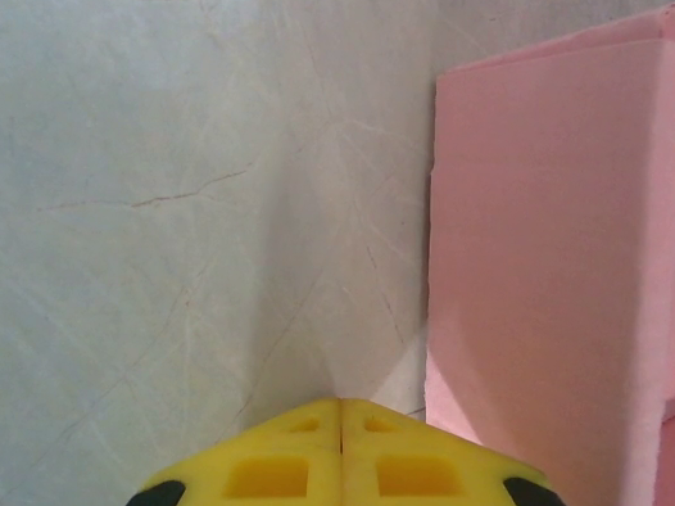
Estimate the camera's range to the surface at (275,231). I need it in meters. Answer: 0.081 m
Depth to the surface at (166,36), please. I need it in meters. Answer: 0.067 m
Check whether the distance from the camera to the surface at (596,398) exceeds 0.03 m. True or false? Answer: True
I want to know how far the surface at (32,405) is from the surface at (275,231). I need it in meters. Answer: 0.041 m
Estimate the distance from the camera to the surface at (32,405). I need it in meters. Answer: 0.068 m
